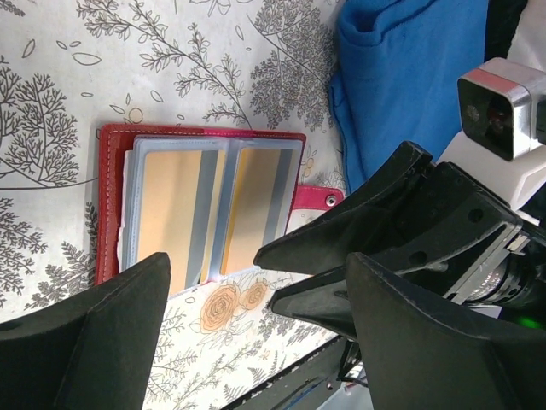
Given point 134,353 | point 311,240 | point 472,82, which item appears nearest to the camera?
point 134,353

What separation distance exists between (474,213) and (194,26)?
165 millimetres

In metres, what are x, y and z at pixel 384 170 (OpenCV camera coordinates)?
(0.069, -0.021, 0.230)

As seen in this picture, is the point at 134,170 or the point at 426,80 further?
the point at 426,80

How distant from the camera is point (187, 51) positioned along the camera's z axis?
18.0 cm

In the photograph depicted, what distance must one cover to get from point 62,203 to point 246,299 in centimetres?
17.4

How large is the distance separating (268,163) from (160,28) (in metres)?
0.102

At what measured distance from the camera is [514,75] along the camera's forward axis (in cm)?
18.2

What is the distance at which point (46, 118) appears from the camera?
0.142 metres

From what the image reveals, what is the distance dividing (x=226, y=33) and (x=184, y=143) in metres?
0.064

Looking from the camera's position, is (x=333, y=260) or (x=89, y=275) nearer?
(x=89, y=275)

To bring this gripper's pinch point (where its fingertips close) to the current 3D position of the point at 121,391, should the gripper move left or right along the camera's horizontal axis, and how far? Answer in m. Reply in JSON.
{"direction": "left", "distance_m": 0.034}

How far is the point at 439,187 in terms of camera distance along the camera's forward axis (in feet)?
0.697

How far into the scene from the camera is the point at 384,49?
10.29 inches

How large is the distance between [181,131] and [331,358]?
0.435 m

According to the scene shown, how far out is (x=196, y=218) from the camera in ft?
0.685

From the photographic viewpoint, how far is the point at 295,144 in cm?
25.6

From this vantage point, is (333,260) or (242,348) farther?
(242,348)

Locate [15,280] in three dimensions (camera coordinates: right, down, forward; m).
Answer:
(-0.110, 0.032, 0.153)

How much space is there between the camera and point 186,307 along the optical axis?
24.4cm

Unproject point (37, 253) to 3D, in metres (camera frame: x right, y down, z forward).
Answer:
(-0.103, 0.021, 0.156)

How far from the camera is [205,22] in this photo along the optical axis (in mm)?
183

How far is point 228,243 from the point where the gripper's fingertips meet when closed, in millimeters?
91

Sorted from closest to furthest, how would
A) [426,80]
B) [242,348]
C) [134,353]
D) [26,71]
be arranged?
[134,353]
[26,71]
[242,348]
[426,80]

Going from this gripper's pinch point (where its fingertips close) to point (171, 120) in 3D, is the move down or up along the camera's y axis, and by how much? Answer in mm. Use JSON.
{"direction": "up", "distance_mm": 64}

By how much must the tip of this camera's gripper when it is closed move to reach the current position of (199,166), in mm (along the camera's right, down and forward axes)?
(-34, -41, 48)

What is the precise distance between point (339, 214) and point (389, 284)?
121mm
